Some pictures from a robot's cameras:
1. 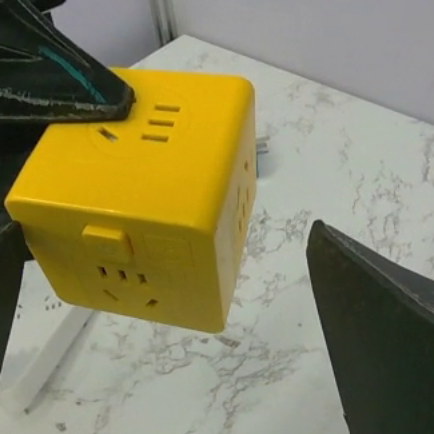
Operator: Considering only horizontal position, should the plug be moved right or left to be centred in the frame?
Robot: Right.
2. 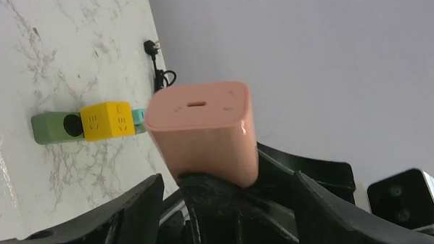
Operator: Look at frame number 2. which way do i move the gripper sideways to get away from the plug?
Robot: Right.
